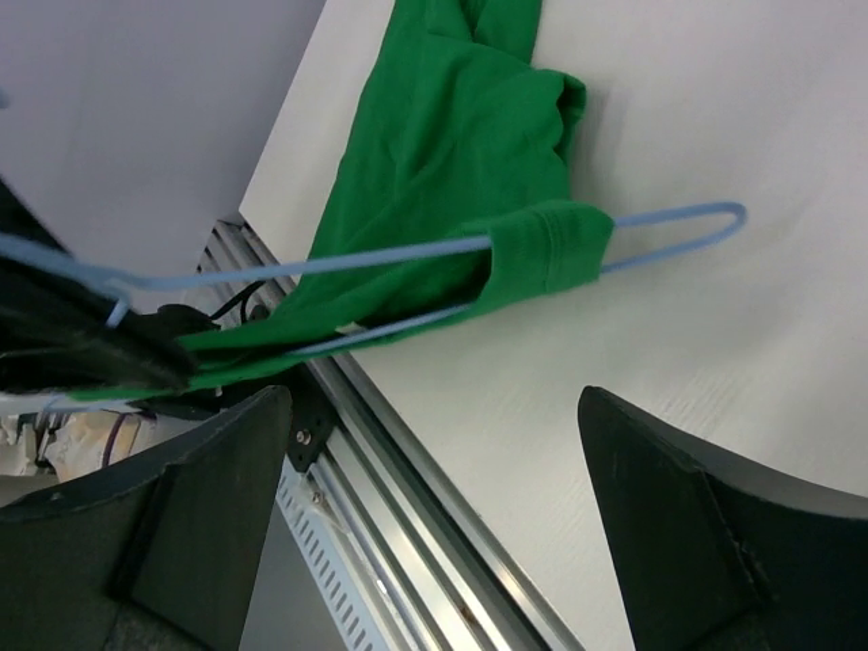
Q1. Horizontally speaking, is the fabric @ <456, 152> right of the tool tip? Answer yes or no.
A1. yes

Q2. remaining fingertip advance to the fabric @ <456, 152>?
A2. Roughly 0.266 meters.

